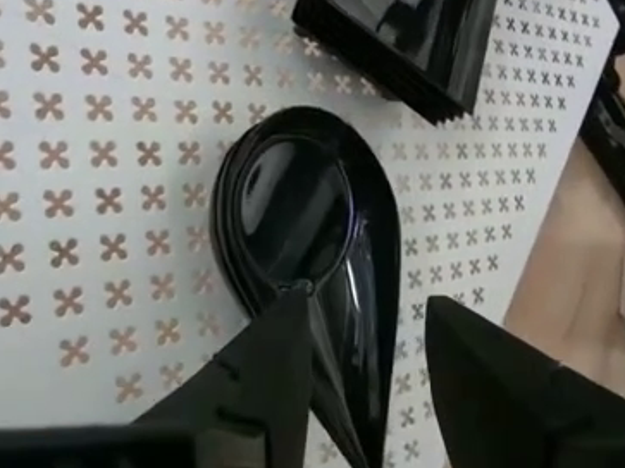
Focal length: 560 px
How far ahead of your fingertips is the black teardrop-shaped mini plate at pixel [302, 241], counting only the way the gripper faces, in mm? 39 millimetres.
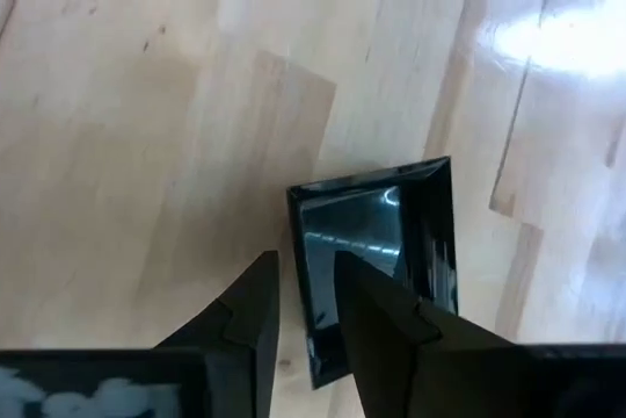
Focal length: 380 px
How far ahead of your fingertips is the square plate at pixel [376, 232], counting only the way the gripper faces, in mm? 25 millimetres.
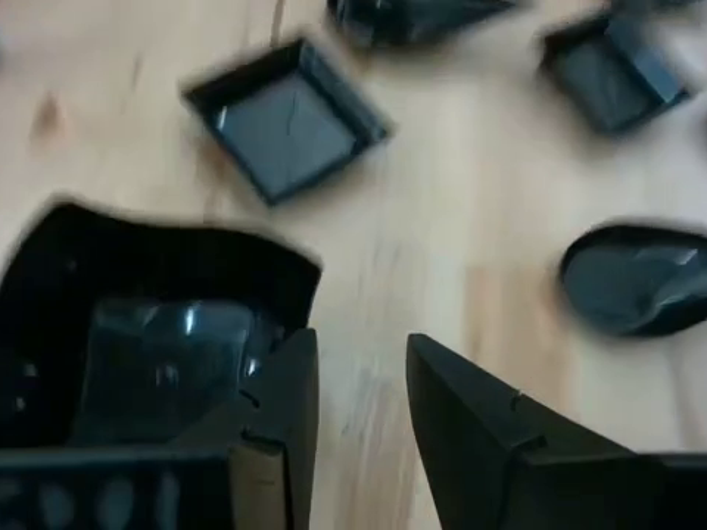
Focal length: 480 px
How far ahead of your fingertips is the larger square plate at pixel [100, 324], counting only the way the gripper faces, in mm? 29 millimetres.
